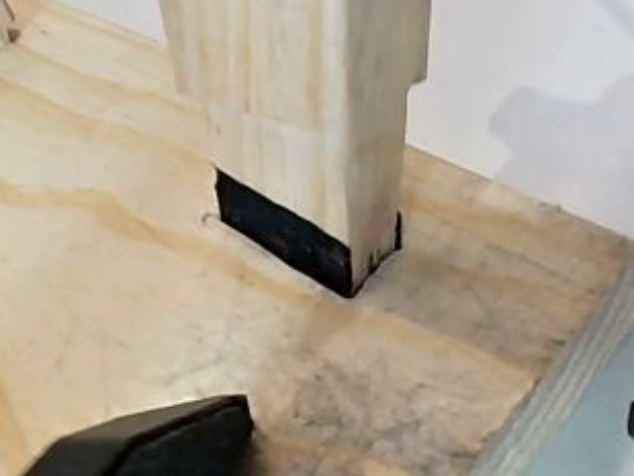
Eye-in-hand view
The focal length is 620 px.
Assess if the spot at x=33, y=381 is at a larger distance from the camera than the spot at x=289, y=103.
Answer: Yes
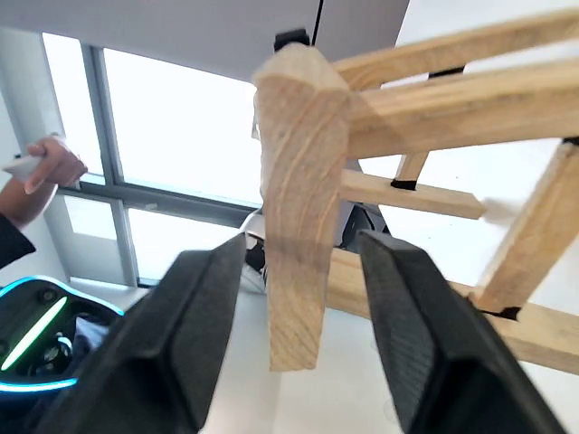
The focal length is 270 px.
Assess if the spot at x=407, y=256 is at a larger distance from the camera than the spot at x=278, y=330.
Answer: No
